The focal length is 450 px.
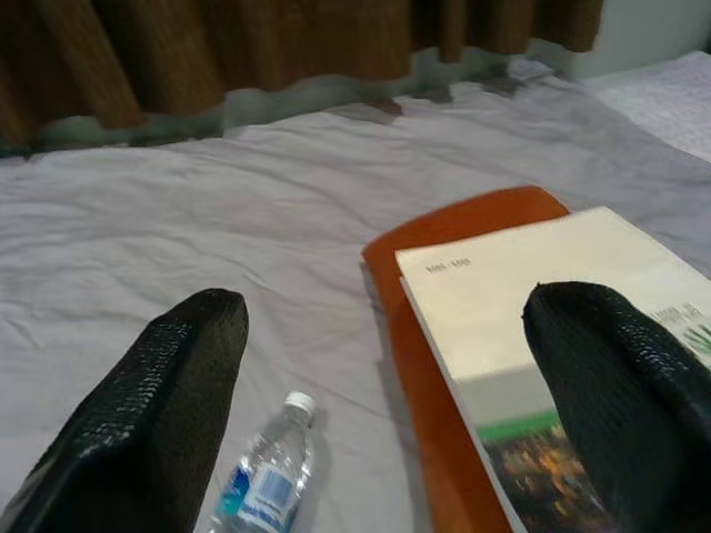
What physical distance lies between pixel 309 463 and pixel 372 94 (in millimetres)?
799

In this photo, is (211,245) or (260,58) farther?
(260,58)

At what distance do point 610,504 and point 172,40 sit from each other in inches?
35.47

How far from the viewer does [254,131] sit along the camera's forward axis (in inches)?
36.25

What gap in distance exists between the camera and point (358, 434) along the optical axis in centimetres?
40.5

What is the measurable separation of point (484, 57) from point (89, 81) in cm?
78.6

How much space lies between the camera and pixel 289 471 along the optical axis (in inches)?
13.91

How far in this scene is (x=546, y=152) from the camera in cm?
76.5

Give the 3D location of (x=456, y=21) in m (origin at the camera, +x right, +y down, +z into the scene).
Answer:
(0.185, -0.459, 0.845)

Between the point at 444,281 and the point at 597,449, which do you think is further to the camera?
the point at 444,281

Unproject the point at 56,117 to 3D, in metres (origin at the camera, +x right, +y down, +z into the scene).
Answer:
(-0.600, -0.294, 0.890)

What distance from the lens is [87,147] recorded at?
0.913 m

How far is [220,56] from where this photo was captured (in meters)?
0.869

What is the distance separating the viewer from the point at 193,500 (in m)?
0.072

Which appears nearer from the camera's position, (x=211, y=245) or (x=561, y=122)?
(x=211, y=245)

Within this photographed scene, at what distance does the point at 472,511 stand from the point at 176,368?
0.258 metres

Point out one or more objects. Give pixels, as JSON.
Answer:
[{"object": "clear water bottle", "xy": [267, 476]}]

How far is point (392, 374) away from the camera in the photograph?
17.84 inches
